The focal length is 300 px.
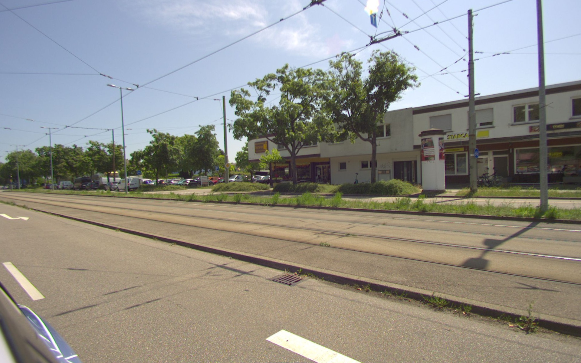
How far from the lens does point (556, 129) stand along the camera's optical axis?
819 inches

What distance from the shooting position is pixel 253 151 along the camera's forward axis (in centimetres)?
4079

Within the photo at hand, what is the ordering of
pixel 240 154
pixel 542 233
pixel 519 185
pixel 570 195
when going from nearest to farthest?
pixel 542 233 < pixel 570 195 < pixel 519 185 < pixel 240 154

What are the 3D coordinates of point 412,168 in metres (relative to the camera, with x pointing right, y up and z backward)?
(12.25, 1.14, -29.31)

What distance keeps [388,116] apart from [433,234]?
23.4m

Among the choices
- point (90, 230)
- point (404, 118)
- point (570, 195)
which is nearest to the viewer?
point (90, 230)

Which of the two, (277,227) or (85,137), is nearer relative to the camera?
(277,227)

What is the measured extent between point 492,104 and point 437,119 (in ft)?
13.0

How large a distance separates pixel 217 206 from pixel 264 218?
21.2 feet

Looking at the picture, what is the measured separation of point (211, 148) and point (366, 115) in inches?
1220

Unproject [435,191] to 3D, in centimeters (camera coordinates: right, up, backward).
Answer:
(966, -72, -1954)

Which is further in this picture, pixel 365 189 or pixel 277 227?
pixel 365 189

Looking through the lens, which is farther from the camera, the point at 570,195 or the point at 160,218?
the point at 570,195

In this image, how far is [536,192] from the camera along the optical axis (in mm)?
16818

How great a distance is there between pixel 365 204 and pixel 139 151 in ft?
148

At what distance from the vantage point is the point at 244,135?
95.2ft

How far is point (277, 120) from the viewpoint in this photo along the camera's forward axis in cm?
2730

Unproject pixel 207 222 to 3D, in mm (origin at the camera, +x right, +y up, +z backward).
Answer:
(-2729, -1408, -10457)

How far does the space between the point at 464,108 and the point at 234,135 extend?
19.1 m

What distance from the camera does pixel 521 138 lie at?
22078 mm

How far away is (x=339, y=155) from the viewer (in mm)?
32021

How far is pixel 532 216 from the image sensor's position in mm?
8250

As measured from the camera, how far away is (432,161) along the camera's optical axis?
19.6m
